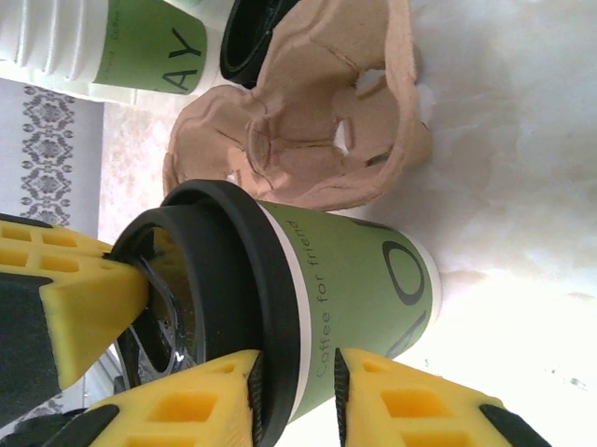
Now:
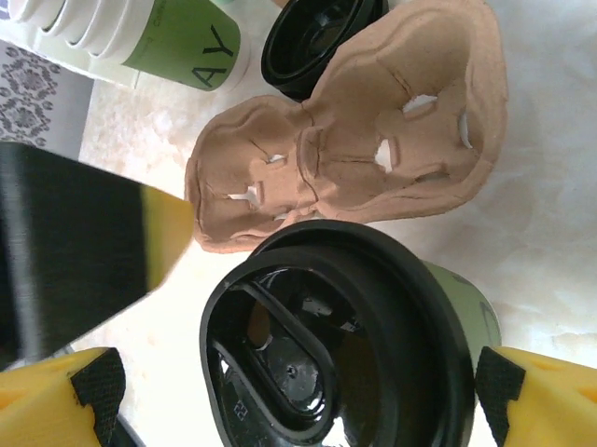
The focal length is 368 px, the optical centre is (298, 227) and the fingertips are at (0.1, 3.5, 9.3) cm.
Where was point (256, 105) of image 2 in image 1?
[214, 97]
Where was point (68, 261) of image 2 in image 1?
out of view
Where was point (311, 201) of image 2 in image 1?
[268, 192]
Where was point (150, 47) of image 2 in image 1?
[114, 61]
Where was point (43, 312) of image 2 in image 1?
out of view
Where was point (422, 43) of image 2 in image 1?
[352, 15]
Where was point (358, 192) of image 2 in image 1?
[311, 180]
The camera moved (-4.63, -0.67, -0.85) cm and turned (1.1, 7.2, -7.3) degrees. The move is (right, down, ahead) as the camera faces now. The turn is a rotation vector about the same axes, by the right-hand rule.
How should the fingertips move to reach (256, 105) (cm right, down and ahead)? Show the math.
Match in image 1: (214, 97)
Lens distortion: small
Corrected for the turn = (214, 97) rotated by (-1.1, -7.2, 7.3) degrees = (182, 88)
Parallax in x = 182 − 256 = -74 px
Pixels from centre = 182 − 298 = -116 px
Depth = (focal length × move right − pixels from centre × move ahead) ÷ parallax = (368 × (-4.63) − (-116) × (-0.85)) ÷ (-74) = (-1703.84 − 98.6) ÷ (-74) = -1802.44 ÷ (-74) = 24.4 cm
Right of the camera = (x − centre x) × depth ÷ focal length = (256 − 298) × 24.4 ÷ 368 = -2.8 cm
Down from the camera = (y − centre y) × depth ÷ focal length = (105 − 227) × 24.4 ÷ 368 = -8.1 cm
From the fingertips = (right, down, depth) − fingertips = (-2.8, -8.1, 24.4) − (0.1, 3.5, 9.3) = (-2.9, -11.6, 15.1) cm
Between the fingers? no
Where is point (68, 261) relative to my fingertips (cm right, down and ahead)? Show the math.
Match in image 1: out of view, so can't triangulate
Depth ≈ 9.9 cm
Right of the camera = (x − centre x) × depth ÷ focal length = (68 − 298) × 9.9 ÷ 368 = -6.2 cm
Down from the camera = (y − centre y) × depth ÷ focal length = (261 − 227) × 9.9 ÷ 368 = 0.9 cm
From the fingertips = (right, down, depth) − fingertips = (-6.2, 0.9, 9.9) − (0.1, 3.5, 9.3) = (-6.3, -2.6, 0.6) cm
Between the fingers? no
